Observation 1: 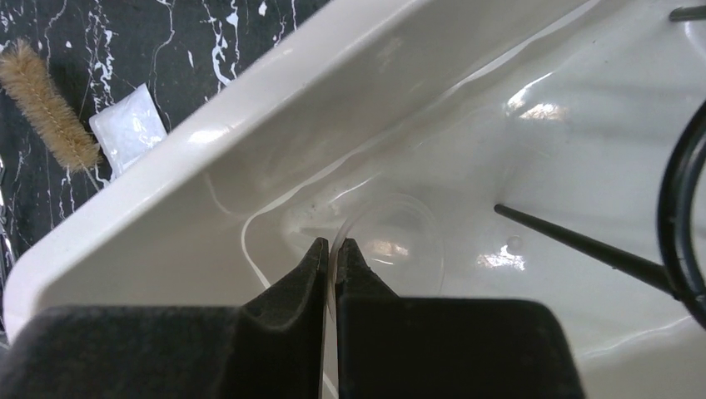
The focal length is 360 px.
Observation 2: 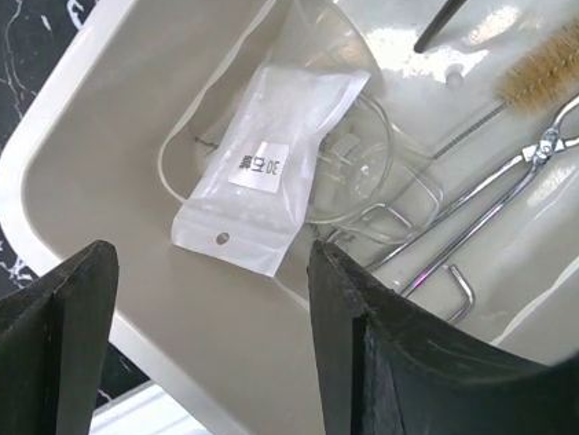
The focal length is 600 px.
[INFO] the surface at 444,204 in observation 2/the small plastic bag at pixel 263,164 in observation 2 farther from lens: The surface at 444,204 in observation 2.
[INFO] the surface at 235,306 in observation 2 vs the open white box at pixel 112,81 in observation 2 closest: The open white box at pixel 112,81 in observation 2.
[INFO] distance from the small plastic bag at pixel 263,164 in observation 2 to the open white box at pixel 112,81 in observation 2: 3 inches.
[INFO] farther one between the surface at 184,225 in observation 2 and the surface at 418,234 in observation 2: The surface at 418,234 in observation 2.
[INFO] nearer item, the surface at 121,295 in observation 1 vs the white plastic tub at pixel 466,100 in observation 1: The surface at 121,295 in observation 1.
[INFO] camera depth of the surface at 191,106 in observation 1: 10 inches.
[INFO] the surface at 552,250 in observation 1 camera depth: 8 inches.
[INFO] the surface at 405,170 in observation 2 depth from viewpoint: 12 inches.
